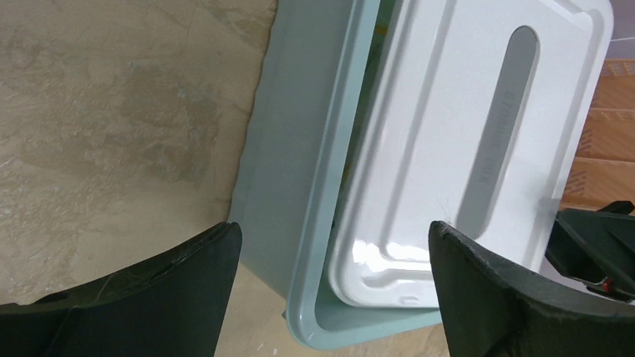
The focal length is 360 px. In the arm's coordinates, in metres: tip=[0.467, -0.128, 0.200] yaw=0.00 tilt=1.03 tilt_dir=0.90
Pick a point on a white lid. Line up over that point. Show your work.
White lid: pixel (500, 29)
Spot straight below the gripper: (171, 185)
Offset right in the picture ≈ 0.160 m
Offset up in the picture ≈ 0.113 m
Picture right, in the arm's axes = (cos(yaw), sin(yaw)) = (cos(0.00), sin(0.00)) = (1.000, 0.000)
Picture up, in the arm's axes = (-sin(yaw), cos(yaw)) = (0.000, 1.000)
Move = offset right × picture right + offset up × picture up = 0.160 × (1.000, 0.000) + 0.113 × (0.000, 1.000) = (0.160, 0.113) m
New position = tip + move = (0.467, -0.128) + (0.160, 0.113) = (0.627, -0.015) m
Distance to move = √(0.160² + 0.113²) = 0.196 m
Lined up to begin with (within 0.02 m)? 0.196 ≥ 0.02, so no
